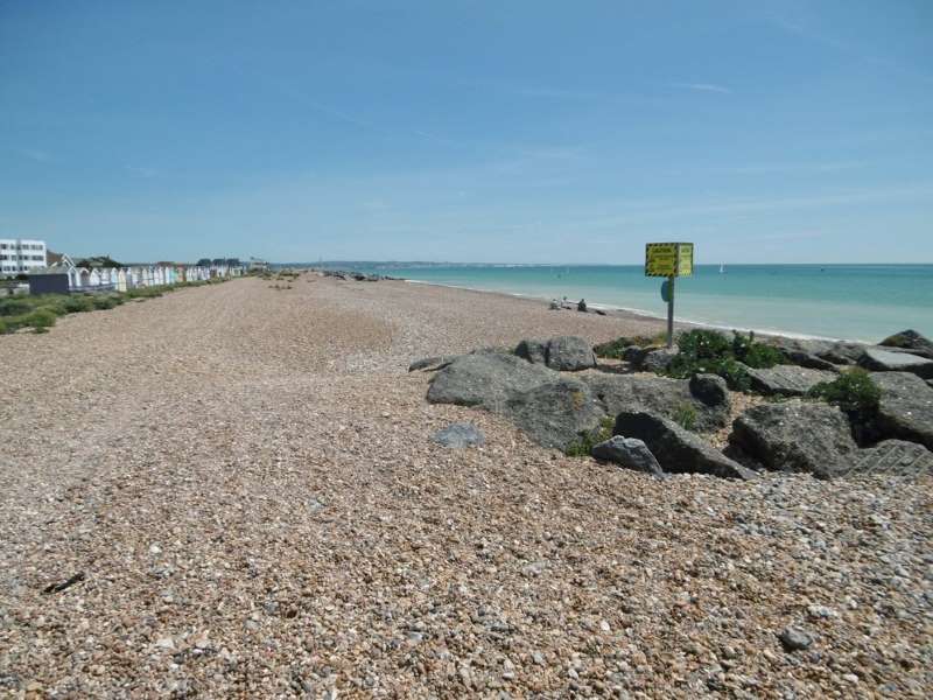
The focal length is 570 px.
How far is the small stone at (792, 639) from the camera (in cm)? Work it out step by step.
Opposite edges: (778, 639), (812, 639)
Physical size ≈ 19.0 cm
Size in the image = 812 - 778 = 34 px
Depth = focal length * physical size / size in the image = 570 * 19.0 / 34 = 318.5 cm
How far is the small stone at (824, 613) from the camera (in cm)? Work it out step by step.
Opposite edges: (807, 611), (838, 613)
Physical size ≈ 18.8 cm
Size in the image = sqrt((838 - 807)^2 + (613 - 611)^2) = 31 px
Depth = focal length * physical size / size in the image = 570 * 18.8 / 31 = 345.7 cm
